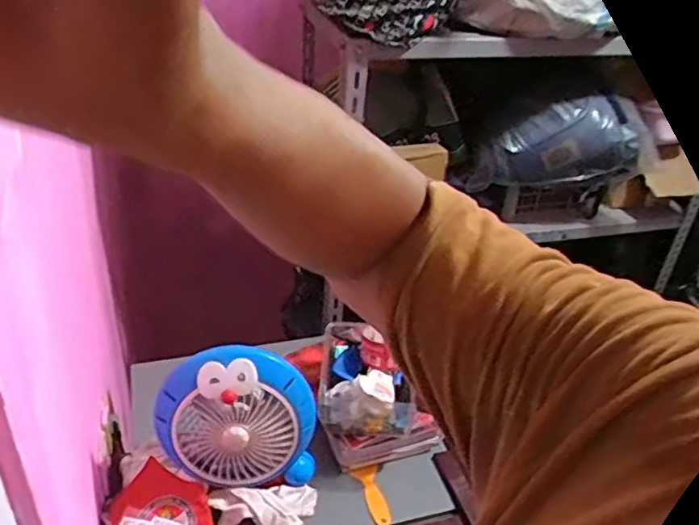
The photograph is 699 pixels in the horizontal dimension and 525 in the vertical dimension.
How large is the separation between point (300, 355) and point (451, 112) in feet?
2.387

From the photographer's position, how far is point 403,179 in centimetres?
36.7

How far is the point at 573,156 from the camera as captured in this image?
1527 mm

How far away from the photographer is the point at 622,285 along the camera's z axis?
32.5cm

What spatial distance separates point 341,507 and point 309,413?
0.614 ft

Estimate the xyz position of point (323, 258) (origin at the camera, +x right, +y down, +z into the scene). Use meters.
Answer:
(-0.015, -0.002, 0.364)

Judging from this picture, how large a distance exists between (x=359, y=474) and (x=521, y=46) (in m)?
0.905

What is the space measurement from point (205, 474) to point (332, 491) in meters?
0.210

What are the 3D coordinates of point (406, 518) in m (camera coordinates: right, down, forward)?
(0.092, 0.413, 1.020)

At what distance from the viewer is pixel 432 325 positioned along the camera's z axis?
1.120ft

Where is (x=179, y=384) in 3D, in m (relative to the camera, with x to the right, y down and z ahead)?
(-0.249, 0.178, 0.925)

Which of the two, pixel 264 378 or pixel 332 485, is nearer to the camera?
pixel 264 378

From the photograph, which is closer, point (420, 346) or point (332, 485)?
point (420, 346)

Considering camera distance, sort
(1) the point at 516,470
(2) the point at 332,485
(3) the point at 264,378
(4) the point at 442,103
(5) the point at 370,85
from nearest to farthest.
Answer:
(1) the point at 516,470 → (3) the point at 264,378 → (2) the point at 332,485 → (5) the point at 370,85 → (4) the point at 442,103

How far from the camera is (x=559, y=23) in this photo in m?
1.309

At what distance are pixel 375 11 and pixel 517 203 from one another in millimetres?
690

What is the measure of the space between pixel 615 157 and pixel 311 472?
3.546 ft

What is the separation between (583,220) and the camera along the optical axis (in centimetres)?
170.3

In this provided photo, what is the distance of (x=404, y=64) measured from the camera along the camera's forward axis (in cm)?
129.8

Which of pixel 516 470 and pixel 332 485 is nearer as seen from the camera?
pixel 516 470

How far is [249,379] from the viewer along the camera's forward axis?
0.924 metres

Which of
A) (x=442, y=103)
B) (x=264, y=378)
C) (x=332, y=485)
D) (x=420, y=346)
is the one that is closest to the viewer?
(x=420, y=346)

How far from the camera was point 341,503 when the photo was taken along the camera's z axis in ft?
3.383
